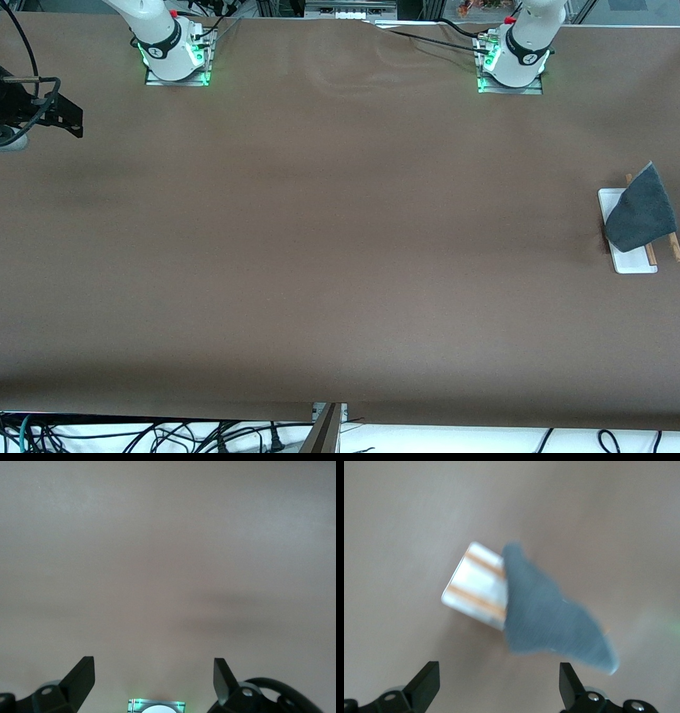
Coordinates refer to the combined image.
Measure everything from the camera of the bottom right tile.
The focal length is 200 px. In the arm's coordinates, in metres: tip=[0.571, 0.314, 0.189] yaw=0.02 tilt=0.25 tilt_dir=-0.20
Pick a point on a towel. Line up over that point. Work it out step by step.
Towel: pixel (548, 618)
Spot straight below the gripper: (480, 611)
Error right in the image ≈ 0.092 m
Error up in the image ≈ 0.001 m
Image right, in the arm's axes = (cos(yaw), sin(yaw)) = (cos(0.02), sin(0.02)) = (1.000, 0.020)
Image up, in the arm's axes = (-sin(yaw), cos(yaw)) = (-0.020, 1.000)
Move = error right × image right + error up × image up = 0.092 × (1.000, 0.020) + 0.001 × (-0.020, 1.000) = (0.092, 0.003) m
Target = tip + move = (0.571, 0.314) + (0.092, 0.003) = (0.663, 0.317) m
Distance to move = √(0.092² + 0.003²) = 0.092 m
Lined up before moving (within 0.02 m)? 0.092 ≥ 0.02, so no
